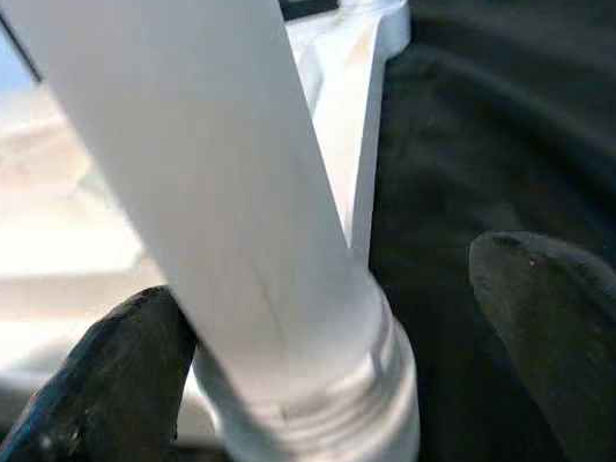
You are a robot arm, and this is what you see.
Which one is more distant from the lens: the surface at (380,373) or the white table leg at (209,173)?
A. the white table leg at (209,173)
B. the surface at (380,373)
Answer: B.
Please estimate how far the white table leg at (209,173) lies from the surface at (417,103).
A. 27.2 cm
B. 42.1 cm
C. 65.1 cm
Answer: A.
Which one is more distant from the lens: the surface at (443,98) or the surface at (317,265)?
A. the surface at (317,265)
B. the surface at (443,98)
Answer: B.
Which one is deeper in the image, the surface at (417,103) or the surface at (176,226)?
A. the surface at (176,226)
B. the surface at (417,103)
Answer: B.
The surface at (143,98) closer than 2.7 cm to the lens?
A. No
B. Yes
Answer: A.
please estimate depth for the surface at (548,338)
A. 7.7 cm
B. 3.8 cm
C. 1.8 cm
Answer: A.
